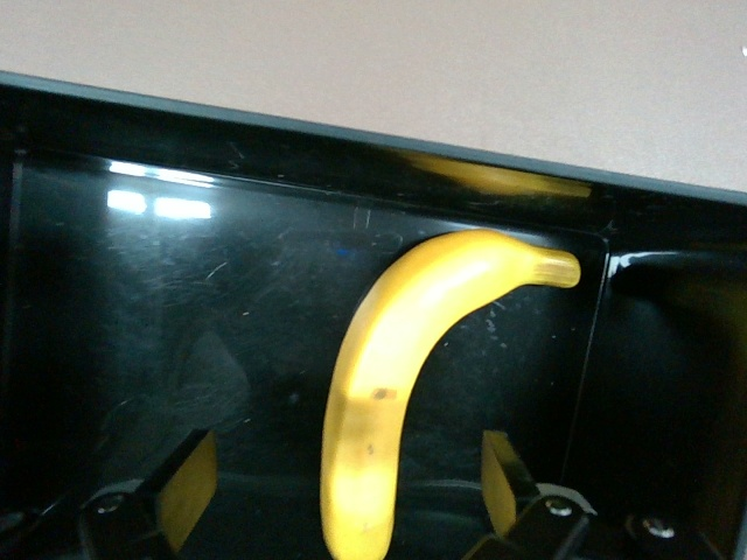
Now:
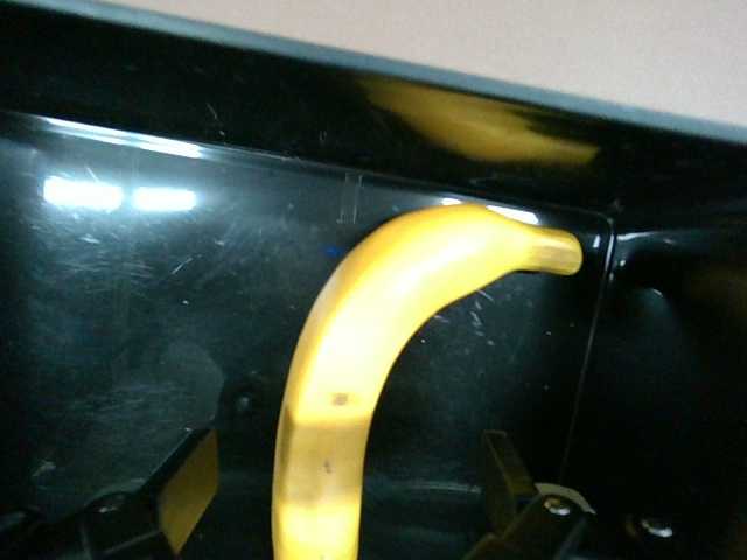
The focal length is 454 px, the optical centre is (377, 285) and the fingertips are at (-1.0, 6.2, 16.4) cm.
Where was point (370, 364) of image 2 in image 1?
[405, 364]
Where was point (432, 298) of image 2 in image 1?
[456, 308]
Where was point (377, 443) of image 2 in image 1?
[407, 432]
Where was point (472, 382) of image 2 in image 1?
[488, 379]
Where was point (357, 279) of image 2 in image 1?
[394, 294]
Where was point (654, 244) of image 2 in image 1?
[644, 259]
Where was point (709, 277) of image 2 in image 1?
[691, 286]
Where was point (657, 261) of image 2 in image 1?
[648, 272]
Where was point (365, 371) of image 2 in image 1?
[401, 370]
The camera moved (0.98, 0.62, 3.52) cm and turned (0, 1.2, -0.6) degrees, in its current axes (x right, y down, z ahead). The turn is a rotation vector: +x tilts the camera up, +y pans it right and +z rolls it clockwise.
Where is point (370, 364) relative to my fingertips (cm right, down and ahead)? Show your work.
In image 1: (405, 364)
Lens distortion: small
With the camera's turn undone = (405, 364) rotated by (0, -1.2, 0.6) degrees = (395, 364)
Disparity in x = 395 - 370 = 25 px
Pixels from centre = 395 - 377 = 18 px
Depth = (focal length · move right - pixels from centre · move ahead) / disparity = (454 · 0.98 - 18 · 3.52) / 25 = (444.92 - 63.36) / 25 = 381.56 / 25 = 15.3 cm
Right of the camera = (x - centre x) · depth / focal length = (370 - 377) · 15.3 / 454 = -0.2 cm
Down from the camera = (y - centre y) · depth / focal length = (364 - 285) · 15.3 / 454 = 2.7 cm
From the fingertips = (right, down, depth) - fingertips = (-0.2, 2.7, 15.3) - (-1.0, 6.2, 16.4) = (0.8, -3.5, -1.1) cm
If I closed now, would that point be between the fingertips? no
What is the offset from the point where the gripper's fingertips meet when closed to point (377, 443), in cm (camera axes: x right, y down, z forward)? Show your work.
In image 1: (407, 432)
Lens distortion: small
With the camera's turn undone = (407, 432) rotated by (0, -1.2, 0.6) degrees = (396, 432)
Disparity in x = 396 - 377 = 19 px
Pixels from centre = 396 - 377 = 19 px
Depth = (focal length · move right - pixels from centre · move ahead) / disparity = (454 · 0.98 - 19 · 3.52) / 19 = (444.92 - 66.88) / 19 = 378.04 / 19 = 19.9 cm
Right of the camera = (x - centre x) · depth / focal length = (377 - 377) · 19.9 / 454 = 0.0 cm
Down from the camera = (y - centre y) · depth / focal length = (443 - 285) · 19.9 / 454 = 6.9 cm
From the fingertips = (right, down, depth) - fingertips = (0.0, 6.9, 19.9) - (-1.0, 6.2, 16.4) = (1.0, 0.7, 3.5) cm
If I closed now, would that point be between the fingertips? no
